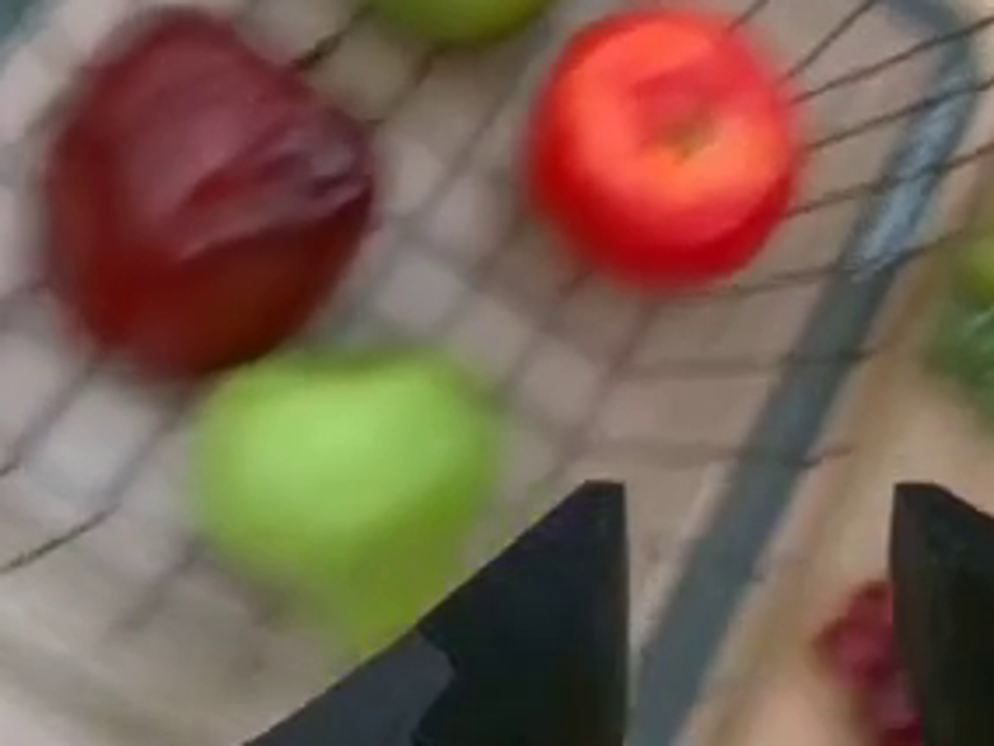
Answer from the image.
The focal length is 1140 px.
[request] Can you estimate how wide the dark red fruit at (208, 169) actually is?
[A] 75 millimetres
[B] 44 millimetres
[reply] A
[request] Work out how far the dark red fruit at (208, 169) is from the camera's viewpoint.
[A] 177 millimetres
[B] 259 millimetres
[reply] B
